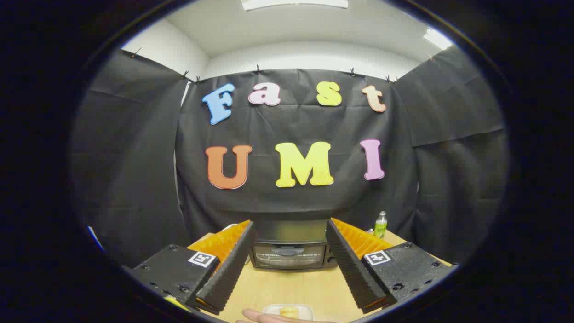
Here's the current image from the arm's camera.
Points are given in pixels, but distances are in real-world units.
Straight-line distance, the spot at pixel (x=171, y=121) to the spot at pixel (x=295, y=271): 125.9 cm.
The spot at pixel (x=345, y=110) sits 97.2 cm from the camera.
Measured from the camera, the spot at pixel (x=171, y=121) sits behind the spot at pixel (x=295, y=271) by 40.3 cm.
The camera sees the spot at pixel (x=367, y=200) at a depth of 83.5 cm.
The scene depth at the spot at pixel (x=184, y=108) is 92.5 cm.
The spot at pixel (x=345, y=110) and the spot at pixel (x=234, y=63) sit about 118.0 cm from each other.
